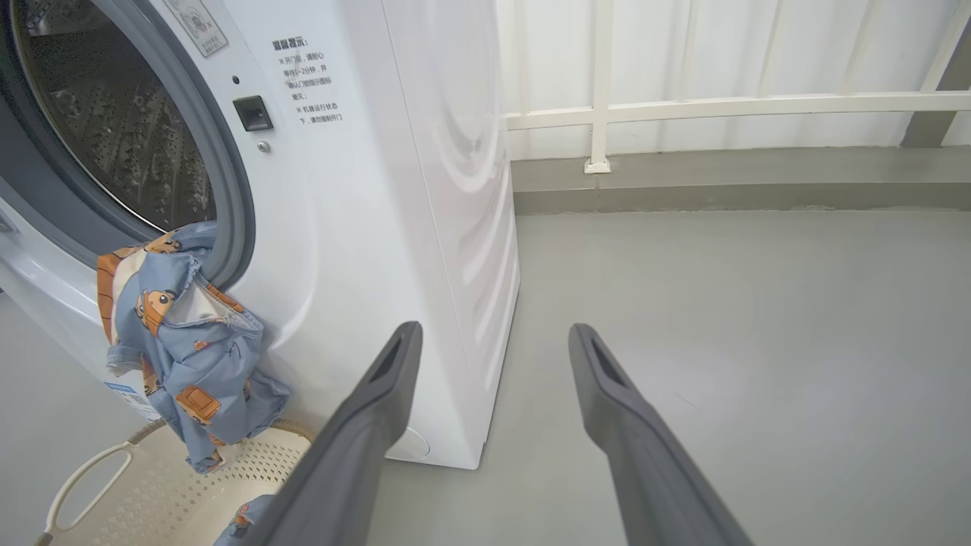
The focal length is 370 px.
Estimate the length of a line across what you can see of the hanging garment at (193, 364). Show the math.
True span: about 20.8 cm
Endpoints: (137, 246), (232, 444)
Span in the image = sqrt((232 - 137)^2 + (444 - 246)^2) = 220 px
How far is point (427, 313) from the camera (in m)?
0.280
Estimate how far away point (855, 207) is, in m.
0.759
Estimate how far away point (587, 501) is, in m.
0.401
